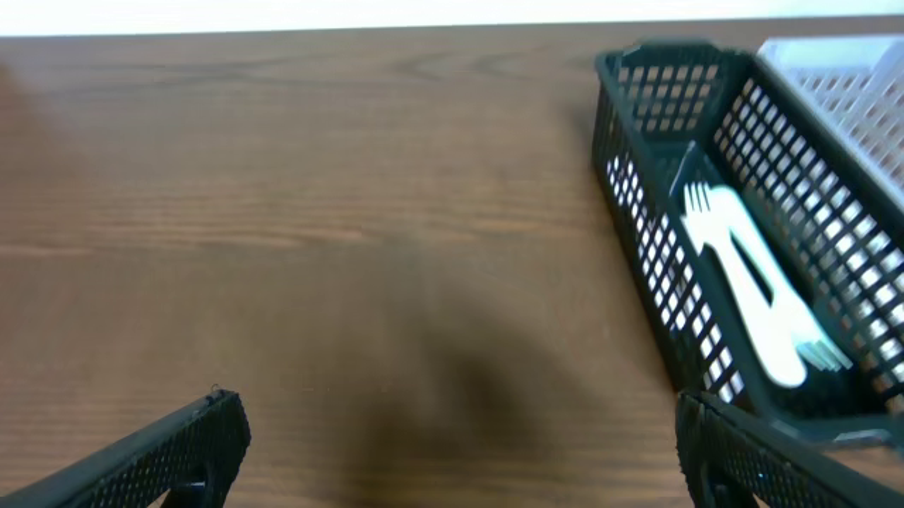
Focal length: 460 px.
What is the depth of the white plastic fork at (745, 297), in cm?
32.6
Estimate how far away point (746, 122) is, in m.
0.35
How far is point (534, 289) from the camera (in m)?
0.32
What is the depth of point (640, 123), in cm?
39.2
